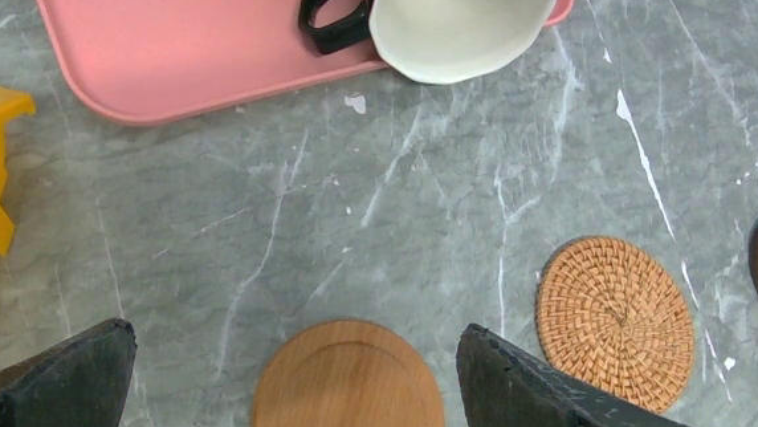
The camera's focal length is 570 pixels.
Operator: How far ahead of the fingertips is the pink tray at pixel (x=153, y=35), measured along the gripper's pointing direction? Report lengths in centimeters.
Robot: In the pointing direction, the distance still to close between the jaws and the pink tray at pixel (x=153, y=35) is 18.7 centimeters.
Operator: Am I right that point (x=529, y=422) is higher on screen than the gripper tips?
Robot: No.
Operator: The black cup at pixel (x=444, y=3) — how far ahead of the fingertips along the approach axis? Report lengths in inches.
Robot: The approach depth from the fingertips to the black cup at pixel (x=444, y=3) is about 8.5 inches.
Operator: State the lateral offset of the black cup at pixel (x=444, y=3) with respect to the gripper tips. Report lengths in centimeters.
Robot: Measured sideways from the fingers, the position of the black cup at pixel (x=444, y=3) is 7.2 centimeters right.
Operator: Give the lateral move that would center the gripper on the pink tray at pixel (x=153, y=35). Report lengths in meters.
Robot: The left-right offset of the pink tray at pixel (x=153, y=35) with respect to the end effector is 0.077 meters left.
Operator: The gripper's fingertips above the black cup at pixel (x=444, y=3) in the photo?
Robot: No.
